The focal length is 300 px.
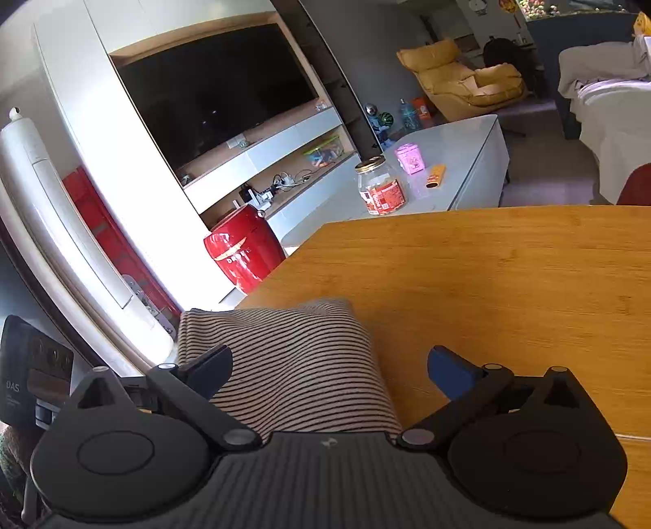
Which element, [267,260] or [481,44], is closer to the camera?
[267,260]

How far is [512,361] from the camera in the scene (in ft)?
0.597

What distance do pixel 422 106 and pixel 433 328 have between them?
4.605 meters

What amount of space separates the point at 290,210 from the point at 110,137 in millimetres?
1465

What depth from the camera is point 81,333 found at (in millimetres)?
1068

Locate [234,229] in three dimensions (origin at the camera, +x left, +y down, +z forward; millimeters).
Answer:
(332, -164, 1017)

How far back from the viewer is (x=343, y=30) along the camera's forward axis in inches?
110.55

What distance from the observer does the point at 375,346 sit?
265 millimetres

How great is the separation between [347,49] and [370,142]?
1.279 m

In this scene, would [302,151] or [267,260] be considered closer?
[267,260]

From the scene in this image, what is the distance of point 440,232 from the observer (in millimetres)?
363

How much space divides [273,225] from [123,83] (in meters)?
1.589

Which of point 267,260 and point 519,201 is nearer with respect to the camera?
point 267,260

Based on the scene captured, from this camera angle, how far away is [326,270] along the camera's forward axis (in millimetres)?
428

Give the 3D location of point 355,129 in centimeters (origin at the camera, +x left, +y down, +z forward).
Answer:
(-27.2, -150.9, 287.0)

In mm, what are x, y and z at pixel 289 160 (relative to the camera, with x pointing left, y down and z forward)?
(354, -1033, 2578)

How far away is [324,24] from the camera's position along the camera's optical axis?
2.585 m

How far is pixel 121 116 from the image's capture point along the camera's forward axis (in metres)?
1.404

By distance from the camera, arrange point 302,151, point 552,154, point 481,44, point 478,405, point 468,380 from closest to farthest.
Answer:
1. point 478,405
2. point 468,380
3. point 552,154
4. point 302,151
5. point 481,44

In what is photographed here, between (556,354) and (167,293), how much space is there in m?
2.167

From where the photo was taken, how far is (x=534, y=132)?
6.010 ft

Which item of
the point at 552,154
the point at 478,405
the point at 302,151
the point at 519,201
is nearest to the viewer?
the point at 478,405

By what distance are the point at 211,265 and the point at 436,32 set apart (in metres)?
6.234
